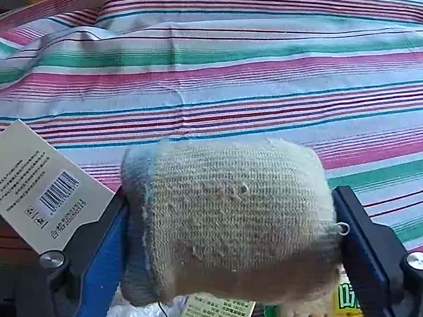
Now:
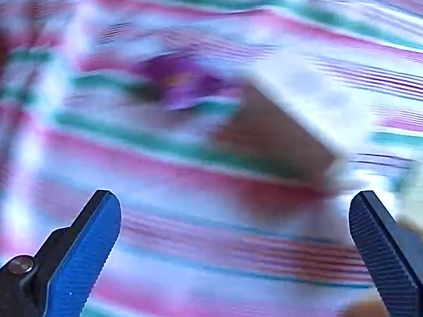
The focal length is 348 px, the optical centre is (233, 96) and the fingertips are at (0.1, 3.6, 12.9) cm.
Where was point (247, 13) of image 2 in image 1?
[22, 82]
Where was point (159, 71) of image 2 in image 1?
out of view
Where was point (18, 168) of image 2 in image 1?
out of view
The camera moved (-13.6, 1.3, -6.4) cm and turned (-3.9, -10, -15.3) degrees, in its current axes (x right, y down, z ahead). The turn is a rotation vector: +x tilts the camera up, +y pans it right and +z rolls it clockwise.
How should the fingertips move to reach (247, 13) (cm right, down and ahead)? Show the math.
In image 1: (22, 82)
Lens distortion: too large to triangulate
Estimated depth ≈ 34.4 cm
Right of the camera ≈ 1.4 cm
Down from the camera ≈ -8.4 cm
From the fingertips = (right, down, depth) - fingertips = (1.4, -8.4, 34.4) - (0.1, 3.6, 12.9) = (1.3, -12.0, 21.5) cm
Would closing now pinch that exact spot? no
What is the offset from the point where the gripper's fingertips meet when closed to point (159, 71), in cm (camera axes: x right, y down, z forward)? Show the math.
In image 1: out of view, so can't triangulate
Estimated depth ≈ 27.4 cm
Right of the camera = (x - centre x) × depth / focal length = (159 - 233) × 27.4 / 348 = -5.8 cm
Down from the camera = (y - centre y) × depth / focal length = (71 - 96) × 27.4 / 348 = -2.0 cm
From the fingertips = (right, down, depth) - fingertips = (-5.8, -2.0, 27.4) - (0.1, 3.6, 12.9) = (-5.9, -5.6, 14.5) cm
Would closing now pinch that exact spot? no
